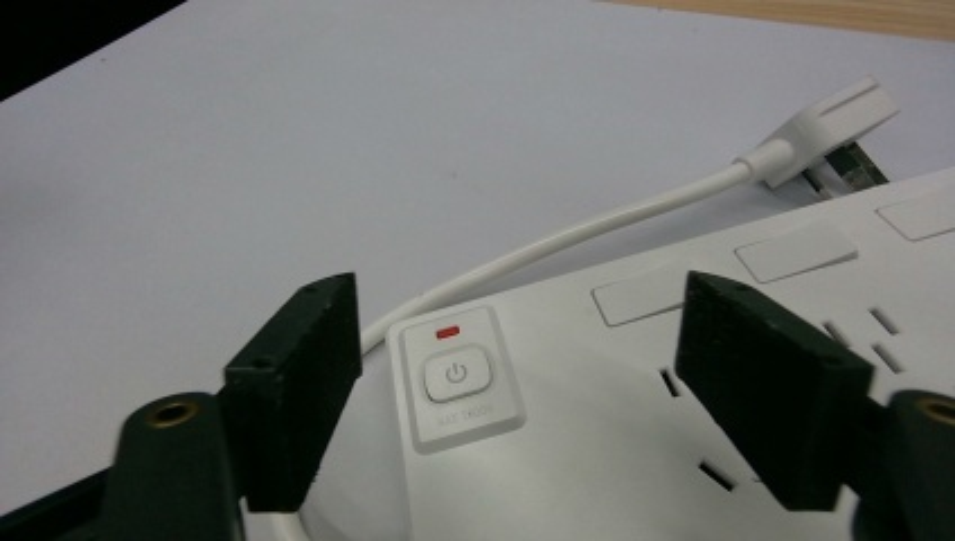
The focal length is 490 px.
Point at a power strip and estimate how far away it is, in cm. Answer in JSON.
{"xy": [566, 445], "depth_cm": 11.7}
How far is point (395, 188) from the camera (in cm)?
22.6
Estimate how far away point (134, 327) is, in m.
0.20
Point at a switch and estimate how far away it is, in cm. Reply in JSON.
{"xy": [458, 366], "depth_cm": 13.3}
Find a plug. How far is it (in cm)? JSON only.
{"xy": [827, 127], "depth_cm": 15.8}
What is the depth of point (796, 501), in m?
0.07
